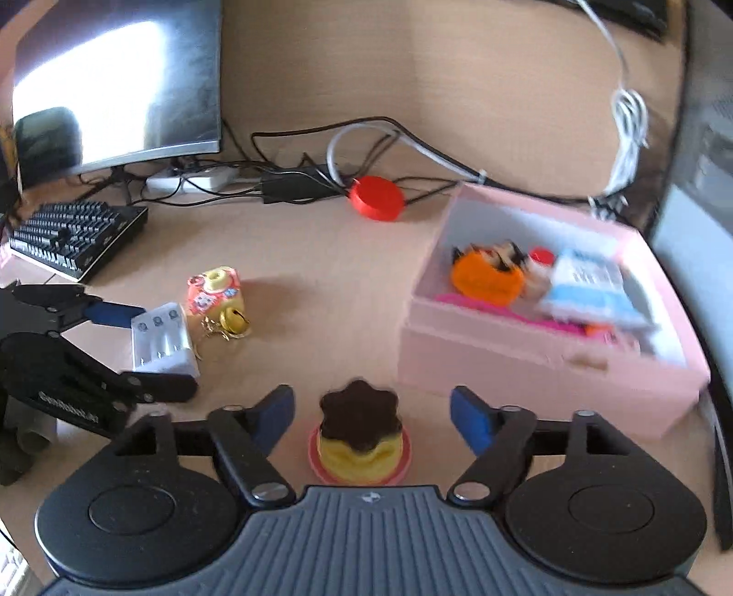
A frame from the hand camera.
Input: From this vantage point, how far off is the yellow pudding toy seen at (360, 440)?
Output: approximately 137 mm
Input: From the camera's point of view, which is nearer: the blue-white packet seen at (592, 284) or the spot at (496, 378)?
Output: the spot at (496, 378)
Input: In this picture, how far from the camera is the orange toy seen at (486, 275)?
Output: approximately 257 mm
Input: How much further away from here is the spot at (307, 132) than the pink box seen at (527, 366)?
Output: approximately 236 mm
Input: Estimate the distance from the camera to the spot at (184, 348).
Output: approximately 203 mm
Input: Which is further off, the spot at (230, 31) or the spot at (632, 498)?
Output: the spot at (230, 31)
Input: Measure the straight-line distance from the orange toy seen at (486, 275) to the pink box seen at (527, 366).
Output: approximately 113 mm
Input: What's the z-distance of the spot at (426, 58) from the camera?
Output: approximately 334 mm
